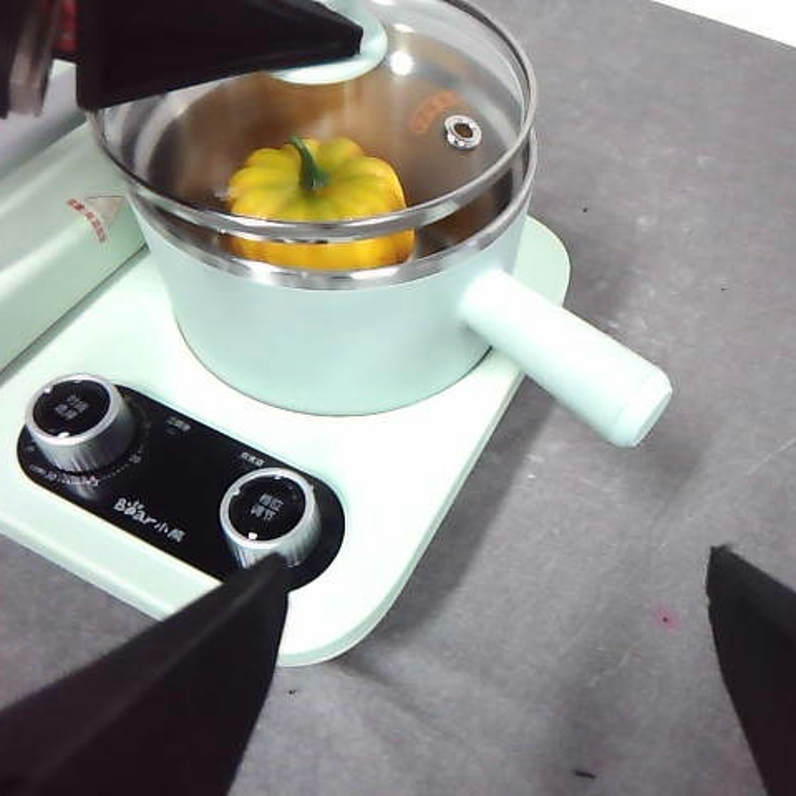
Q1. How deep is the lid at (443, 108) relative to the fingertips, in the gripper's pointing direction?
A) 12 centimeters B) 24 centimeters
A1. B

Q2. Can you confirm the jaws are lined up with the lid at (443, 108) to within 4 centimeters?
A) No B) Yes
A2. A

